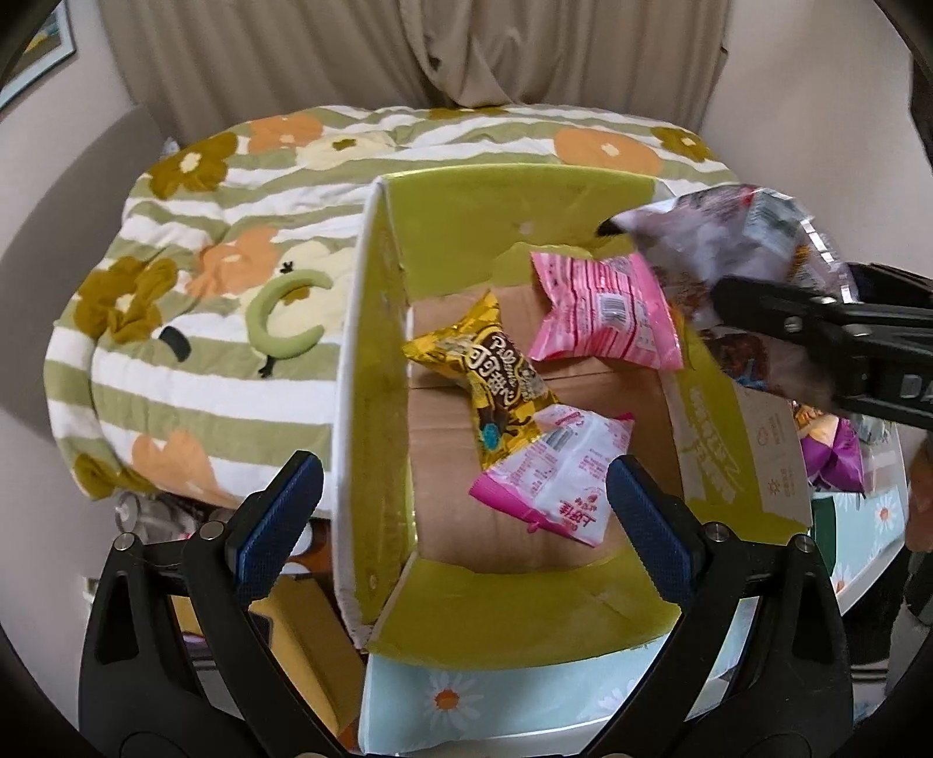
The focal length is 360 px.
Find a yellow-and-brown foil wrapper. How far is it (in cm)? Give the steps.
Location: (495, 379)
Edge pixels: (450, 325), (524, 446)
Size in the image = √((524 - 450)² + (446 - 325)²) = 142 px
True size ≈ 10.3 cm
Depth = focal length × true size / size in the image = 360 × 10.3 / 142 = 26.1 cm
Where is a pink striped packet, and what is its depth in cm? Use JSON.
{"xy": [606, 309], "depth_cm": 25.8}
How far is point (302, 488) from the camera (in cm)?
9.3
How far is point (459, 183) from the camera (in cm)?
26.0
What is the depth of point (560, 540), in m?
0.23
